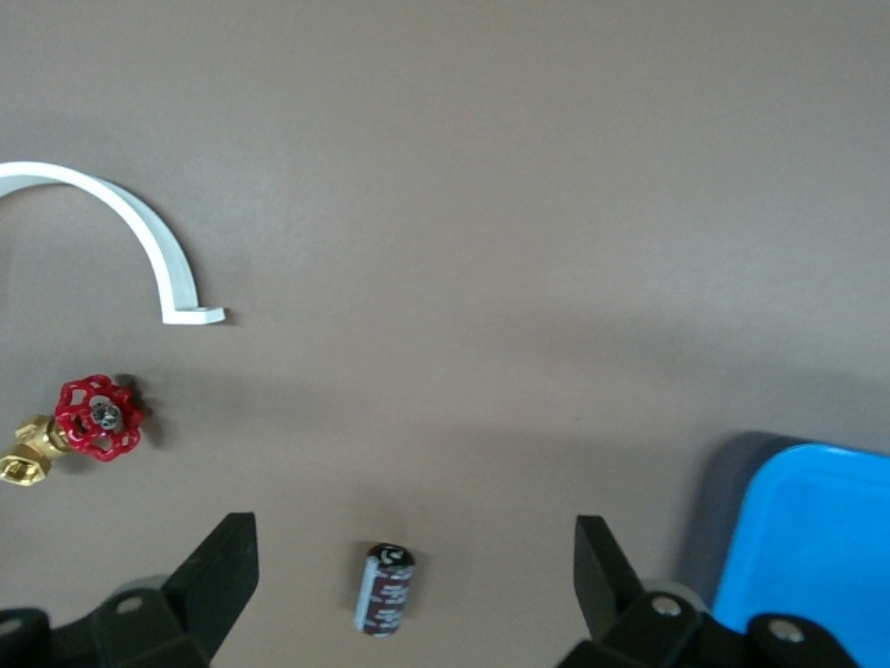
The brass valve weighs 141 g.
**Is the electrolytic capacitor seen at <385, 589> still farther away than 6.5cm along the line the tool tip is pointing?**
yes

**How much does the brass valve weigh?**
The brass valve weighs 141 g.

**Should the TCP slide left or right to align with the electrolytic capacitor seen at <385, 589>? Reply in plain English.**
It's left for the electrolytic capacitor seen at <385, 589>.

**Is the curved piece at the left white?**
Yes, it's white.

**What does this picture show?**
A robot gripper's two black fingers are above a plain grey-beige surface holding a white curved piece, a brass valve with a red handwheel, a small dark cylinder with pale printing, and a bright blue plastic object.

